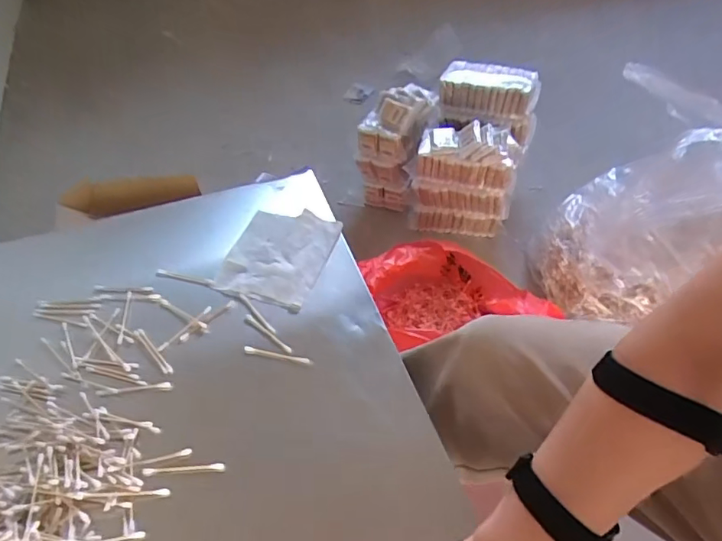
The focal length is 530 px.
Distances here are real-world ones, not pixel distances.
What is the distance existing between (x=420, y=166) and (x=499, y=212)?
0.662 ft

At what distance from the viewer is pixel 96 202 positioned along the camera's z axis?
45.58 inches

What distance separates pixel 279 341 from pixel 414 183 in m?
0.706

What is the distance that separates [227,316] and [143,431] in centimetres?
14.8

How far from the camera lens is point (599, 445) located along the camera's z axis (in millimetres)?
347

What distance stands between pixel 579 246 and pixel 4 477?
3.195 ft

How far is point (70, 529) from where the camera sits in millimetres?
435

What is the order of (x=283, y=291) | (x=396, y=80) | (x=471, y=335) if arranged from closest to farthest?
(x=471, y=335) → (x=283, y=291) → (x=396, y=80)

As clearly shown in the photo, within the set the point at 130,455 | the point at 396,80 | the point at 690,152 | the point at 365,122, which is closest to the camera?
the point at 130,455

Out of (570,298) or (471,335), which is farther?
(570,298)

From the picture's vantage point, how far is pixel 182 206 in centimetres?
70.7

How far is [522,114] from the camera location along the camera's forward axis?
3.683 feet

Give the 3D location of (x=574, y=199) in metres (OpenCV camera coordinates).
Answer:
(0.441, -0.148, 1.102)

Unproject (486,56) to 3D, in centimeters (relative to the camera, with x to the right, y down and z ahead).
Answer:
(43.7, -74.3, 185.0)

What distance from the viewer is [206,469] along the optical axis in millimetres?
475

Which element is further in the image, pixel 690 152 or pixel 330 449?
pixel 690 152

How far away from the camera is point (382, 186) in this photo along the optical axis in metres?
1.277

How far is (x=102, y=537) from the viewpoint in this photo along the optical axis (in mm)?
437

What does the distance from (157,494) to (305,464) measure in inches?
5.16

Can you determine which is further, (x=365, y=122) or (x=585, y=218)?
(x=365, y=122)

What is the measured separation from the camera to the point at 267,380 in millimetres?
545

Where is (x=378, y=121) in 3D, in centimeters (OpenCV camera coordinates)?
(3.8, -33.0, 117.4)

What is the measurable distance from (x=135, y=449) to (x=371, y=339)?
0.822 ft
